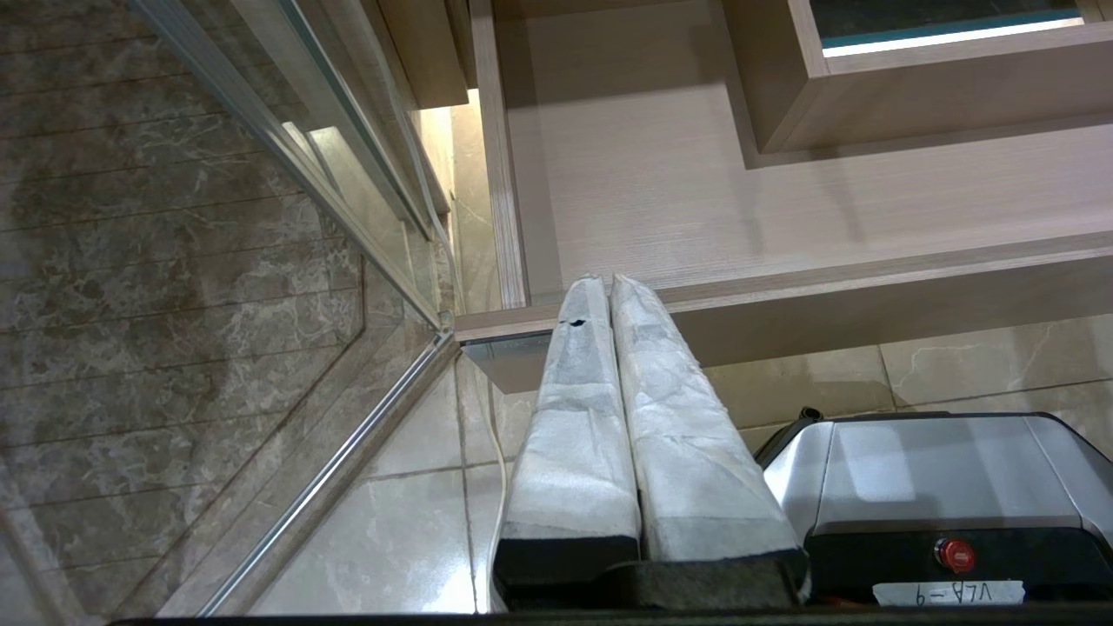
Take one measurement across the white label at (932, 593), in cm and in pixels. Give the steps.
Actual size ≈ 12.9 cm
Endpoints: (875, 594), (1024, 592)
Apparent size = √((1024 − 875)² + (594 − 592)²) = 149 px
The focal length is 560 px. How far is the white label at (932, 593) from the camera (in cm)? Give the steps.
Depth = focal length × actual size ÷ apparent size = 560 × 12.9 ÷ 149 = 48.5 cm
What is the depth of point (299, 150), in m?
0.37
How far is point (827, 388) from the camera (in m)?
0.77
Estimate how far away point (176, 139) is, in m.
0.84
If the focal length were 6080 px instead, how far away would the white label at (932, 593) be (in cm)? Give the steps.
Depth = focal length × actual size ÷ apparent size = 6080 × 12.9 ÷ 149 = 526.4 cm
